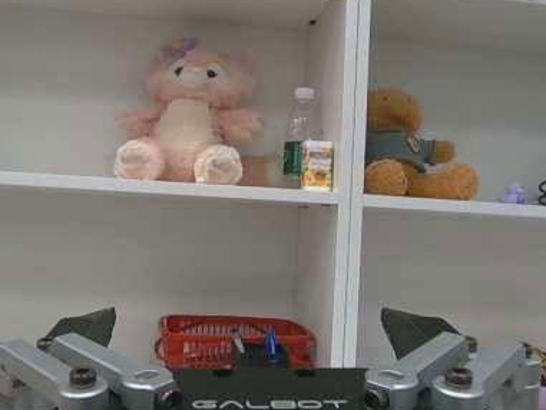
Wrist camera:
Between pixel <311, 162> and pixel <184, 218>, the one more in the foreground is pixel <311, 162>.
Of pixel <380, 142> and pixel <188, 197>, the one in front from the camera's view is pixel <188, 197>.
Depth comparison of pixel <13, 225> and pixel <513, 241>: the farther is pixel <513, 241>.
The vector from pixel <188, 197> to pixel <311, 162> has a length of 19.8 cm.
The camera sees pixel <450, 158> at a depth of 104.9 cm.
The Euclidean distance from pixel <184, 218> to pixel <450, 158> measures 50.0 cm.
